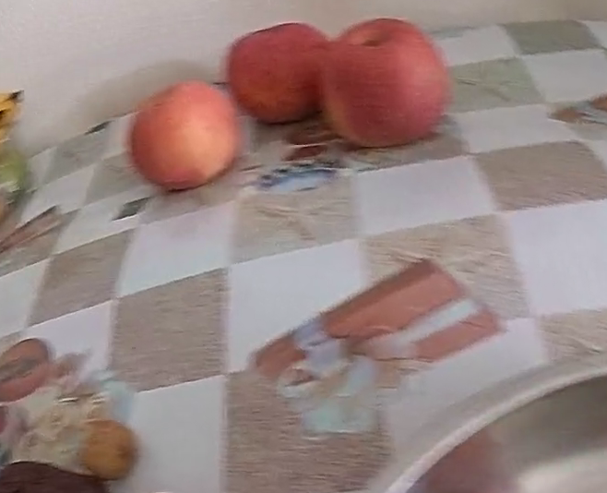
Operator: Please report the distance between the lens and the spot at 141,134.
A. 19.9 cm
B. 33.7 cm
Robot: B.
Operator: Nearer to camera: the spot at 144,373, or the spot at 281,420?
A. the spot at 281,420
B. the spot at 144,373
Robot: A.
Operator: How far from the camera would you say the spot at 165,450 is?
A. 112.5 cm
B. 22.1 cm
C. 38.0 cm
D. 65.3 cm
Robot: B.
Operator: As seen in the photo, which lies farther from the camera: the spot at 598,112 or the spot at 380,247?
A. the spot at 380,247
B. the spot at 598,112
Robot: B.
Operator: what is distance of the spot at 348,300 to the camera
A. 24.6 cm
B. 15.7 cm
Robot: A.
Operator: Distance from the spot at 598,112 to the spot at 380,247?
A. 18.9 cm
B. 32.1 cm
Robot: A.
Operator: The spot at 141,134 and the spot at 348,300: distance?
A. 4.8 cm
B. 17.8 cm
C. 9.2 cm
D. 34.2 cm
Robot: B.
